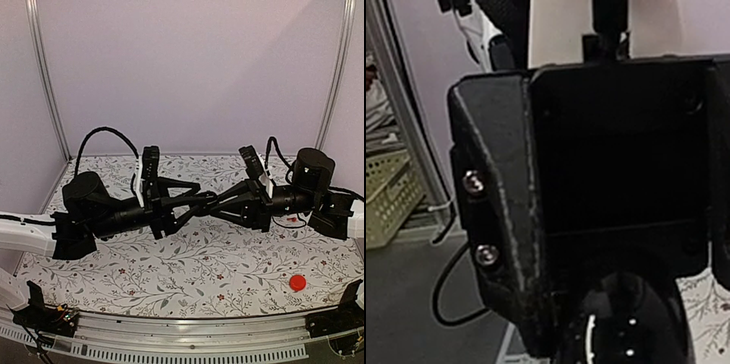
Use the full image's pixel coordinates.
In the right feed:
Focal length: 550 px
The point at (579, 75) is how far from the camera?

I'd say 15.0 centimetres.

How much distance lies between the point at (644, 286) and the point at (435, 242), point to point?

76.6 centimetres or so.

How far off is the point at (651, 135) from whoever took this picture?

Somewhere near 15.7 centimetres.

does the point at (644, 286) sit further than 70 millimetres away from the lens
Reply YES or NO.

YES.

